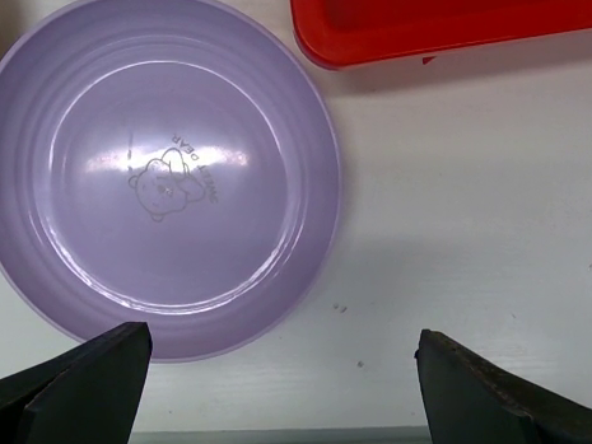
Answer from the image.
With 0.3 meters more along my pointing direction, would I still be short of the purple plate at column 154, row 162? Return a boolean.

false

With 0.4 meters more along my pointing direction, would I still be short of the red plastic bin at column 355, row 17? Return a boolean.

false

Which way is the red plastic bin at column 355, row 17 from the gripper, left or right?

right

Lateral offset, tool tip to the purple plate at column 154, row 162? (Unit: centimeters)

left: 7.9 centimeters

